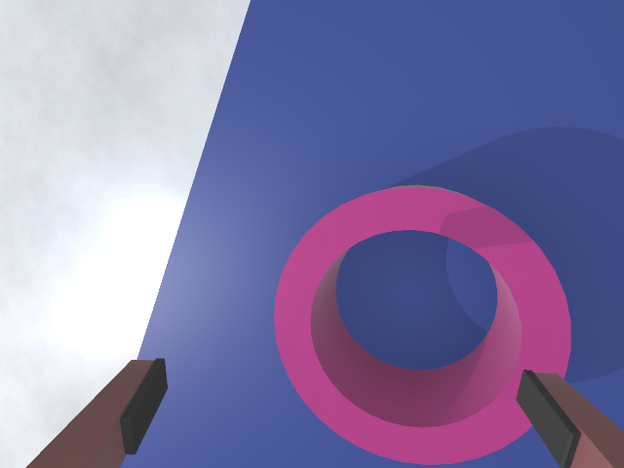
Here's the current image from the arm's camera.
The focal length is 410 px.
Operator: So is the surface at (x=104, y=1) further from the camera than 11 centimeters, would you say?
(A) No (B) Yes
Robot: (B) Yes
